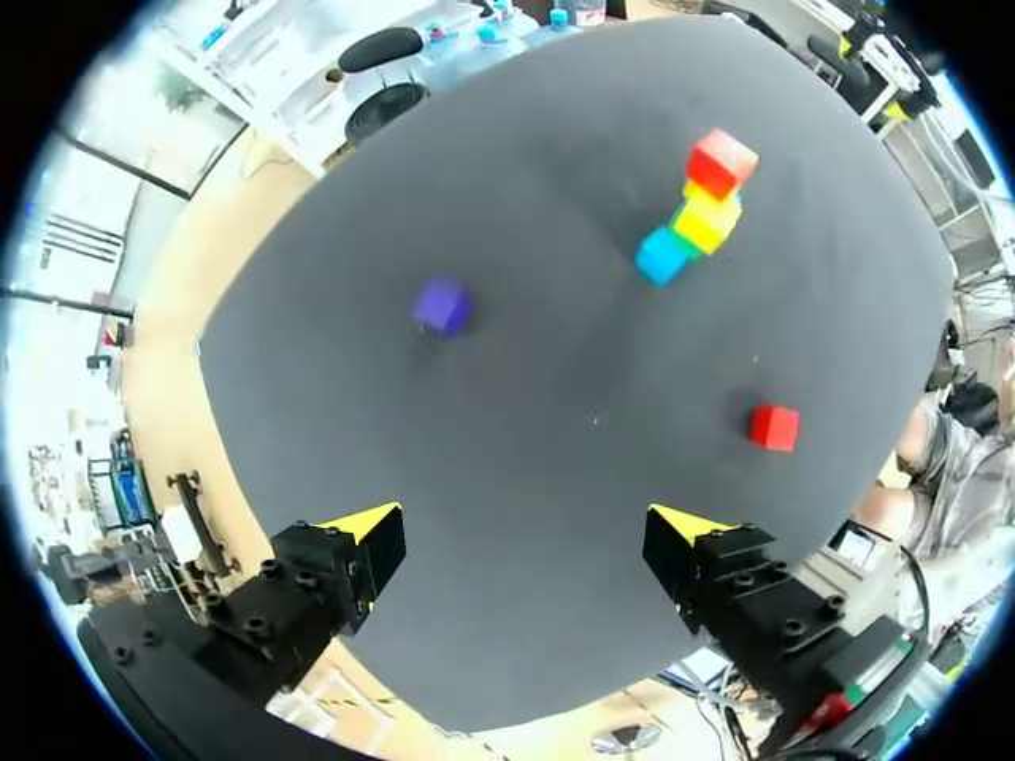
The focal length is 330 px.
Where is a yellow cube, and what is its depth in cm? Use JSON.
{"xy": [706, 221], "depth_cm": 15.7}
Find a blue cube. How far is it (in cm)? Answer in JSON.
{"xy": [663, 252], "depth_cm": 21.7}
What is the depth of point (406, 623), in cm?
26.7
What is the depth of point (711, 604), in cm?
5.8
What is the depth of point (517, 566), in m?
0.253
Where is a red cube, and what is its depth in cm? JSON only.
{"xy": [773, 424], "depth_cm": 20.0}
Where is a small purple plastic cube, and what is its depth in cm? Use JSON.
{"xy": [441, 309], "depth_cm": 23.8}
